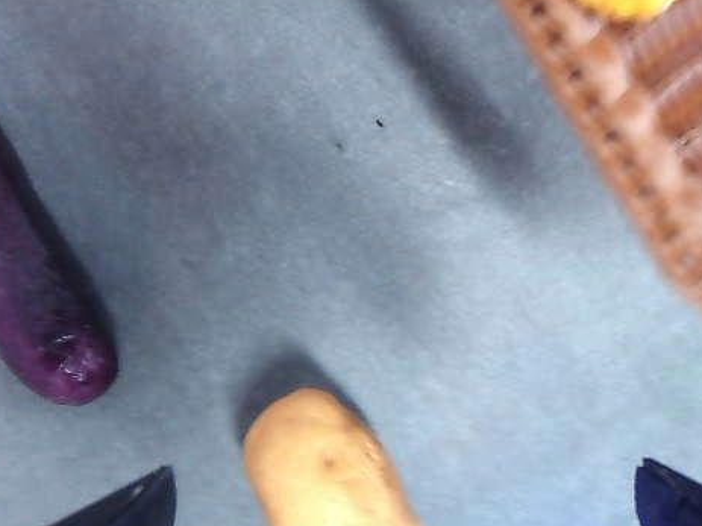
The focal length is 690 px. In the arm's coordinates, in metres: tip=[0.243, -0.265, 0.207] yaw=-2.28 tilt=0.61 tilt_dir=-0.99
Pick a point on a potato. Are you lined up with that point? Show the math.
Potato: pixel (334, 496)
Going straight down, the gripper lands at: (341, 496)
Gap right in the image ~ -0.003 m
Gap up in the image ~ 0.000 m
Image right, in the arm's axes = (cos(yaw), sin(yaw)) = (cos(-2.28), sin(-2.28)) = (-0.651, -0.759)
Image up, in the arm's axes = (-sin(yaw), cos(yaw)) = (0.759, -0.651)
Move = gap right * image right + gap up * image up = -0.003 * (-0.651, -0.759) + 0.000 * (0.759, -0.651) = (0.002, 0.002) m
Goal = tip + move = (0.243, -0.265) + (0.002, 0.002) = (0.245, -0.263) m
Distance to move = sqrt(0.002**2 + 0.002**2) = 0.003 m
Lined up (within 0.02 m)? 0.003 < 0.02, so yes
